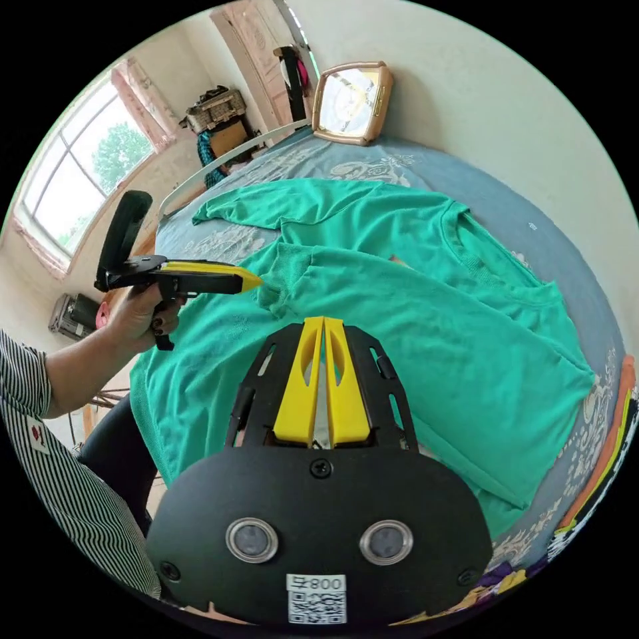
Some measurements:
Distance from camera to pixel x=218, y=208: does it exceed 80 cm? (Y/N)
N

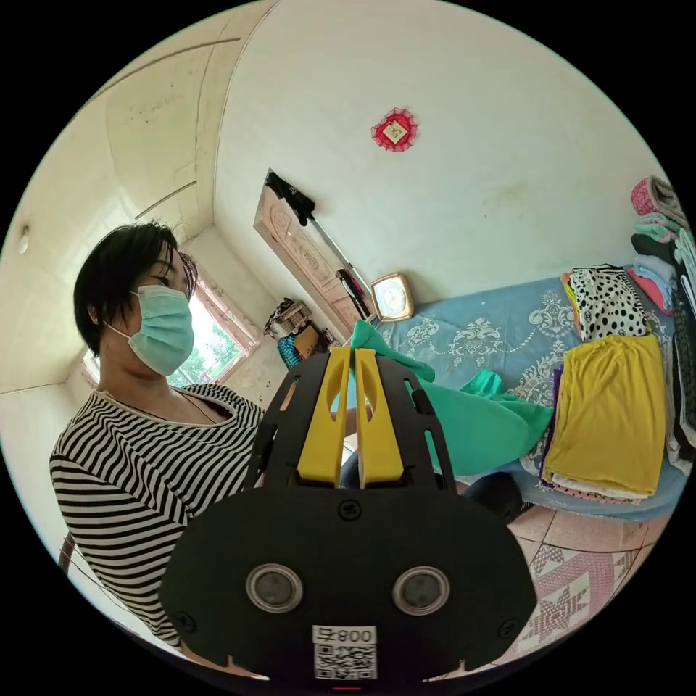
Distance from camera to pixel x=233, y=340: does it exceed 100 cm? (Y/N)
Y

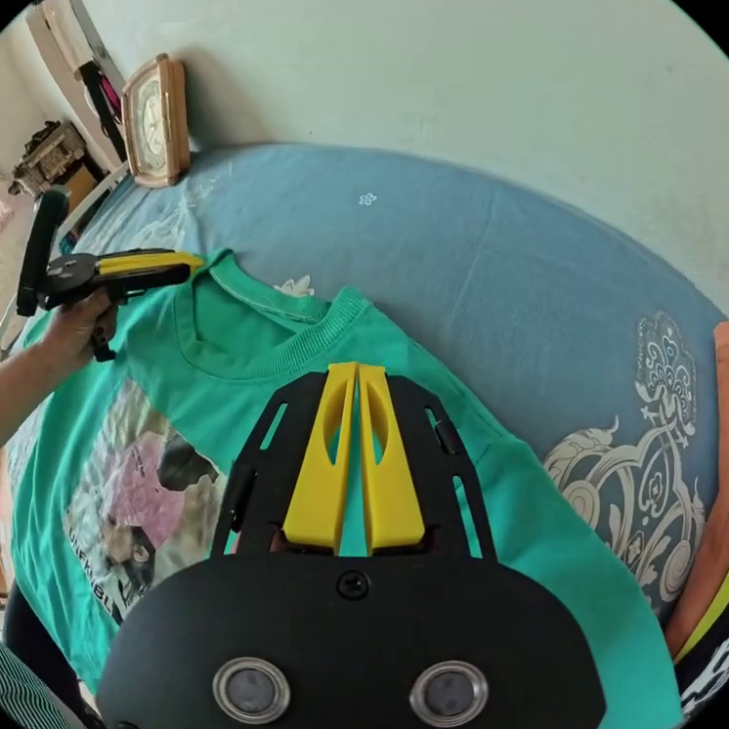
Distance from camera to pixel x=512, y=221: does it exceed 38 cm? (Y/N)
N

